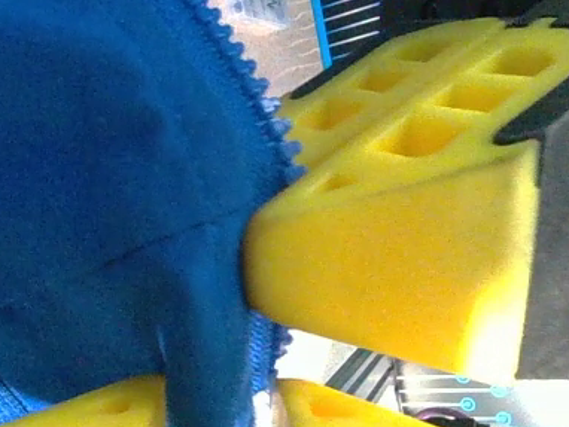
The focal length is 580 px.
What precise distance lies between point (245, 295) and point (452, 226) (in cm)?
3.1

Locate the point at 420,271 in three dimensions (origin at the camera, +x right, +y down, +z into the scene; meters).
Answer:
(0.018, 0.008, 0.079)

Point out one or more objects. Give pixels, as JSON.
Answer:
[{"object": "zipper teeth", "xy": [201, 6]}]

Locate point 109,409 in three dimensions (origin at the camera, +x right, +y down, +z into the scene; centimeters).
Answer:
(-2.4, 2.7, 7.8)

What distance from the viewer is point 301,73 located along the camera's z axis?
0.667m

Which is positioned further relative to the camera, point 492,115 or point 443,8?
point 443,8

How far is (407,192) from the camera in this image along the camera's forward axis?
7.6 cm

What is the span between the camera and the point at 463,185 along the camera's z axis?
7.5 centimetres

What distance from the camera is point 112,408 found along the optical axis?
78 mm

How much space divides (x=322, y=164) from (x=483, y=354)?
0.112 feet

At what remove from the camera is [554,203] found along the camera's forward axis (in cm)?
7.9

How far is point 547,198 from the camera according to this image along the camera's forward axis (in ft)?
0.255

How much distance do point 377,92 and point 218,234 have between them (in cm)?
3.8

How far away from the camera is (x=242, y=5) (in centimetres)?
50.4

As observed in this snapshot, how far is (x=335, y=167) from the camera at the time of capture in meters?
0.085

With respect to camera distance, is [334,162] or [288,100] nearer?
[334,162]

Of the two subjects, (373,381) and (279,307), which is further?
(373,381)
